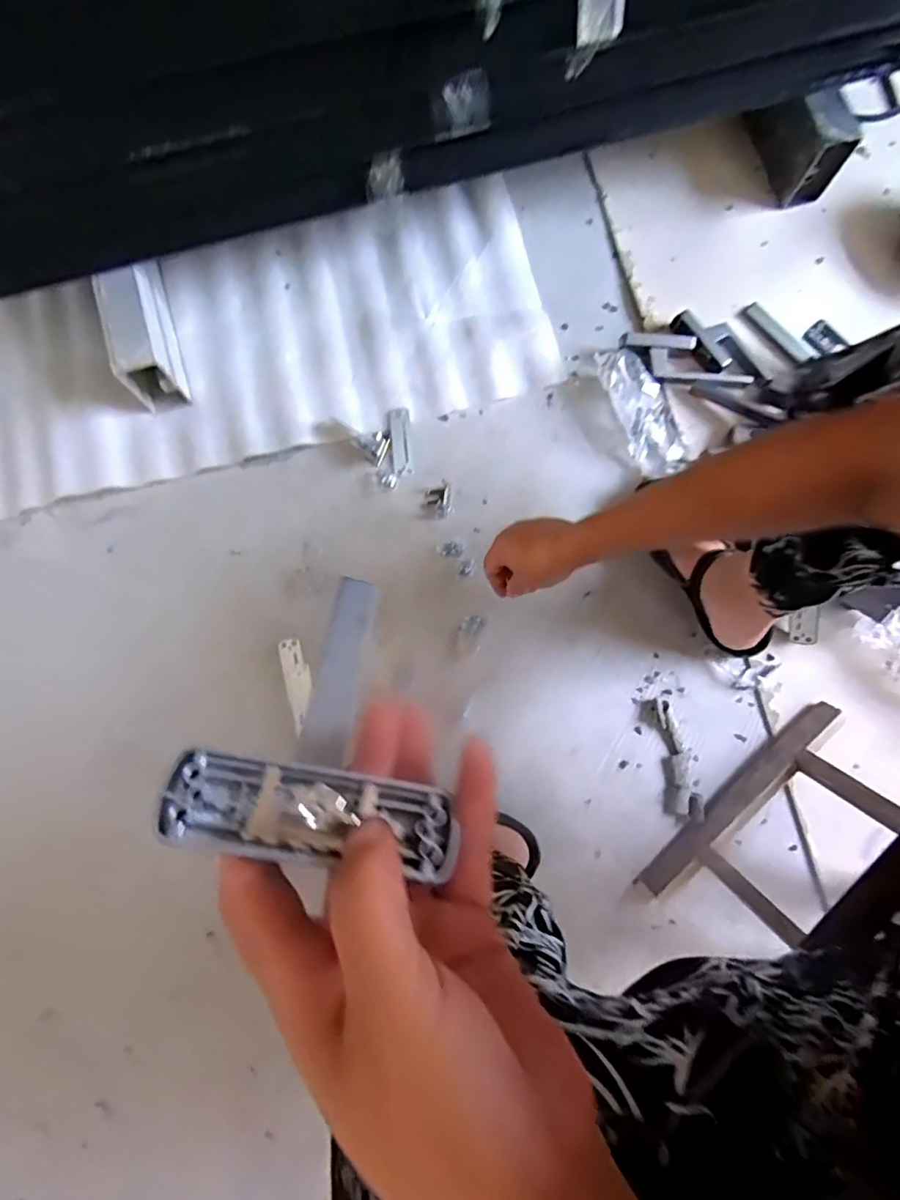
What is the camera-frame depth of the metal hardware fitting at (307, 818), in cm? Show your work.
Opposite edges: (160, 793), (458, 839)
True span parallel to the image plane ≈ 10.4 cm
Span in the image = √((458 − 160)² + (839 − 793)²) = 302 px
Focal length ≈ 560 px
Distance = focal length × true span / span in the image = 560 × 10.4 / 302 = 19.3 cm
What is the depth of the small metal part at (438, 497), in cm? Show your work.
Opposite edges: (442, 482), (441, 518)
True span parallel to the image plane ≈ 4.9 cm
Span in the image = √((442 − 441)² + (518 − 482)²) = 36 px
Distance = focal length × true span / span in the image = 560 × 4.9 / 36 = 76.2 cm
